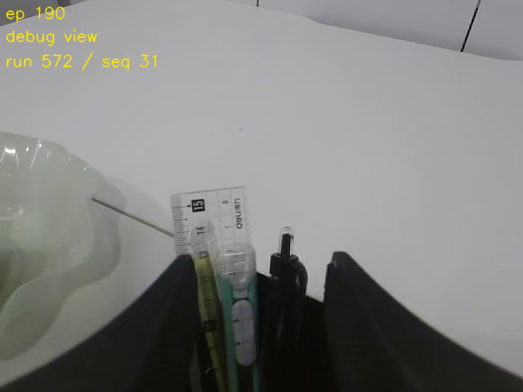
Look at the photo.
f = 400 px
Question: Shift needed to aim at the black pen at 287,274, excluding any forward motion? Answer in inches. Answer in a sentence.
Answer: The planar move that aligns the end effector with the black pen at 287,274 is 0.5 in to the right and 1.2 in down.

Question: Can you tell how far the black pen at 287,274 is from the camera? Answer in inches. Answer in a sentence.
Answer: From where the picture was taken, the black pen at 287,274 is about 6.5 in away.

